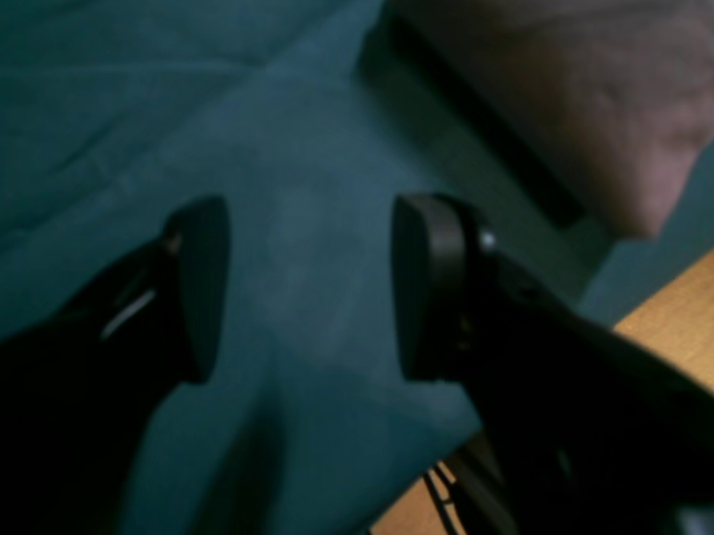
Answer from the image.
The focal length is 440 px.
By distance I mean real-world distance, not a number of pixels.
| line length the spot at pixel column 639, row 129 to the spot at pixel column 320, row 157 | 11 cm. |
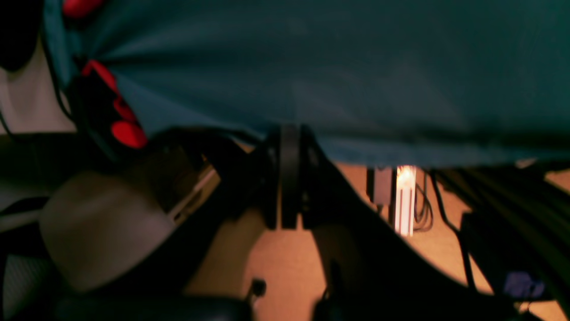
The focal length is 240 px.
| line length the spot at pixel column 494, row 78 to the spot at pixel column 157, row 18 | 21 cm. |
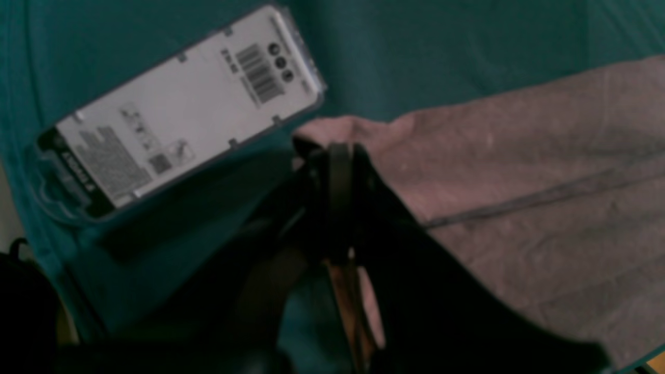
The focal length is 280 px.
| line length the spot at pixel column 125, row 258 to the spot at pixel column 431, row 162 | 17 cm. |
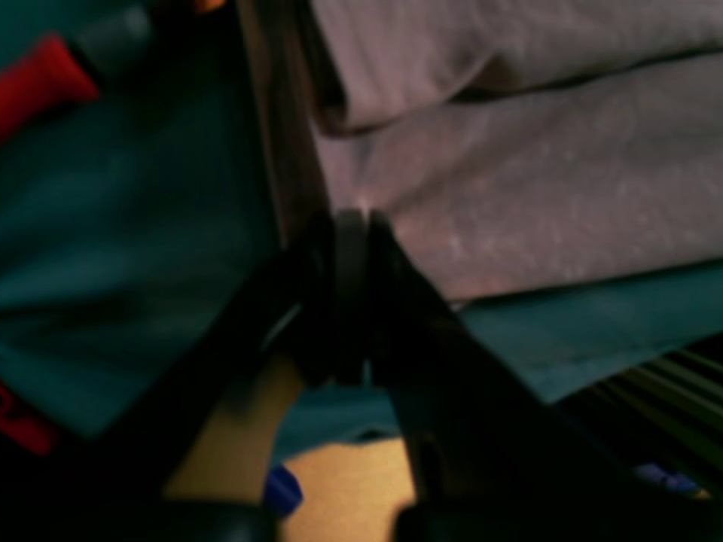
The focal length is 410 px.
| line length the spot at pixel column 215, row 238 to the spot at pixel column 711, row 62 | 19 cm. |
